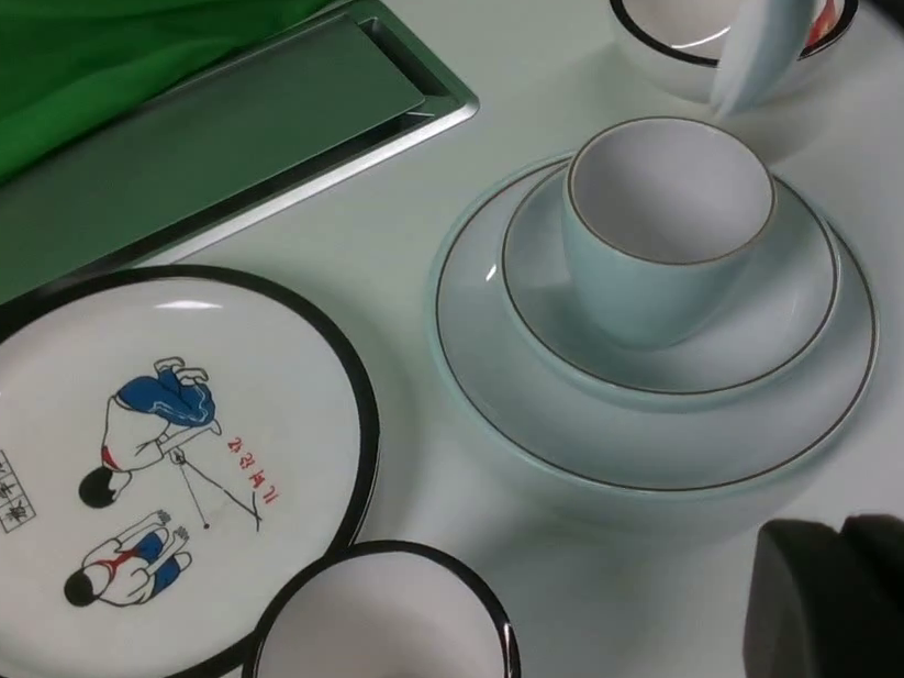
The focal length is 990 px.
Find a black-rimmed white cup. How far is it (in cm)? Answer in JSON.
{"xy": [389, 646], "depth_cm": 32.4}
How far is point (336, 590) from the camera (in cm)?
29.6
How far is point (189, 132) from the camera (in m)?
0.509
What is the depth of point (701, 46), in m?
0.491
